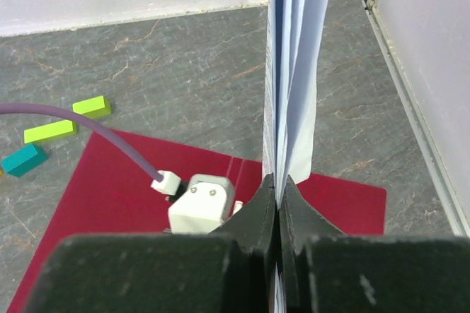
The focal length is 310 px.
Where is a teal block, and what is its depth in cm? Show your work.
Position in the image: (20, 162)
Edge pixels: (17, 151), (29, 170)
Span in pixels = sqrt((29 - 17)**2 + (170 - 151)**2) = 22 px
Real span ~ 3.3 cm
Distance = focal length * real span / span in pixels = 310 * 3.3 / 22 = 46.5 cm
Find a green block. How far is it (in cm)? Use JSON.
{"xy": [93, 107], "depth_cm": 50.2}
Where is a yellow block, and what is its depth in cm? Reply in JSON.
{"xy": [58, 129], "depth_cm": 49.7}
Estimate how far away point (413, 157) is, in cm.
51.0
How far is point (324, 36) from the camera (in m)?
0.60
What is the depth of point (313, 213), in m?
0.09
